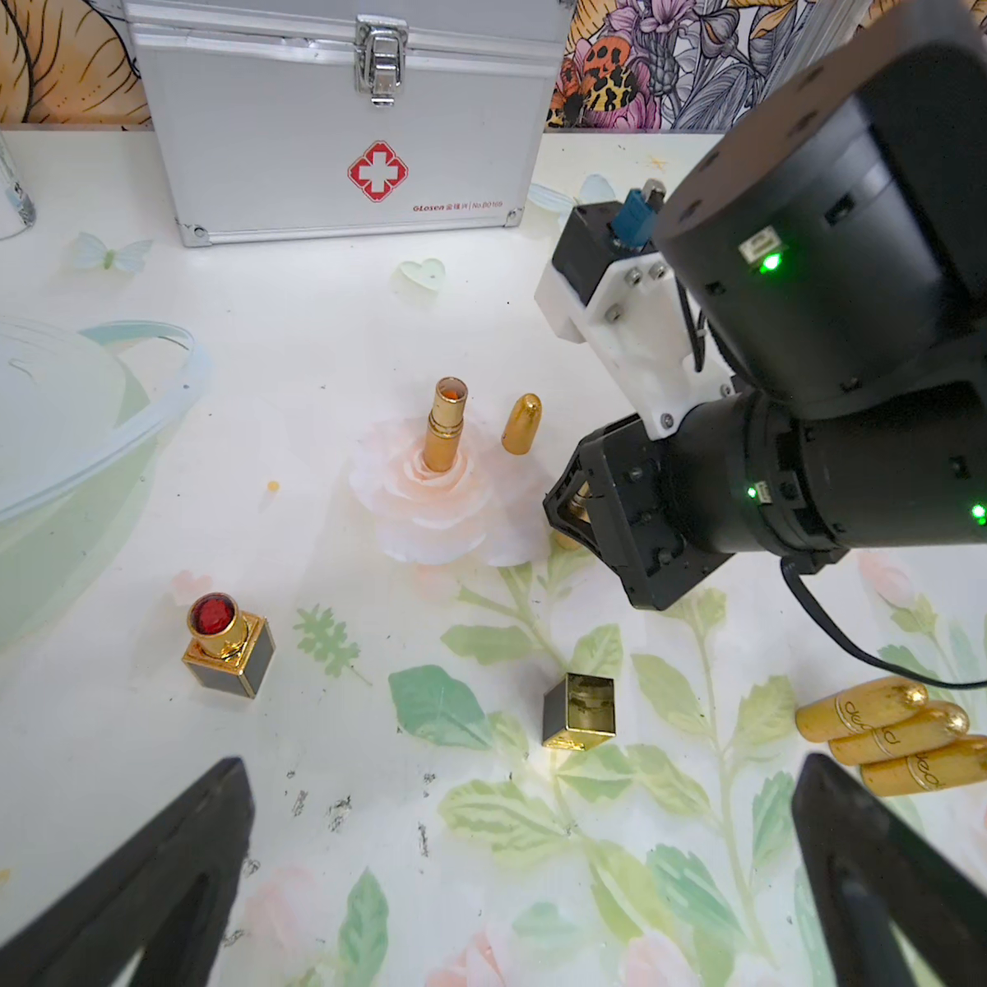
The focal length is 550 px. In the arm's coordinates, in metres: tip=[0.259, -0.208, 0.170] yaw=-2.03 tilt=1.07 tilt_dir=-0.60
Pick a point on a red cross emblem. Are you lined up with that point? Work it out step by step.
Red cross emblem: at (379, 169)
Spot straight below the gripper: (429, 834)
Error right in the picture ≈ -0.074 m
Error up in the picture ≈ 0.365 m
Picture right, in the arm's axes = (cos(yaw), sin(yaw)) = (cos(-2.03), sin(-2.03)) = (-0.443, -0.896)
Picture up, in the arm's axes = (-sin(yaw), cos(yaw)) = (0.896, -0.443)
Move = error right × picture right + error up × picture up = -0.074 × (-0.443, -0.896) + 0.365 × (0.896, -0.443) = (0.360, -0.095) m
New position = tip + move = (0.259, -0.208) + (0.360, -0.095) = (0.619, -0.303) m
Distance to move = √(0.360² + (-0.095)²) = 0.372 m
Lined up (within 0.02 m)? 0.372 ≥ 0.02, so no
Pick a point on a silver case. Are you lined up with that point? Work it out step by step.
Silver case: at (264, 118)
Spot straight below the gripper: (429, 834)
Error right in the picture ≈ -0.136 m
Error up in the picture ≈ 0.334 m
Picture right, in the arm's axes = (cos(yaw), sin(yaw)) = (cos(-2.03), sin(-2.03)) = (-0.443, -0.896)
Picture up, in the arm's axes = (-sin(yaw), cos(yaw)) = (0.896, -0.443)
Move = error right × picture right + error up × picture up = -0.136 × (-0.443, -0.896) + 0.334 × (0.896, -0.443) = (0.360, -0.026) m
New position = tip + move = (0.259, -0.208) + (0.360, -0.026) = (0.619, -0.234) m
Distance to move = √(0.360² + (-0.026)²) = 0.361 m
Lined up (within 0.02 m)? 0.361 ≥ 0.02, so no
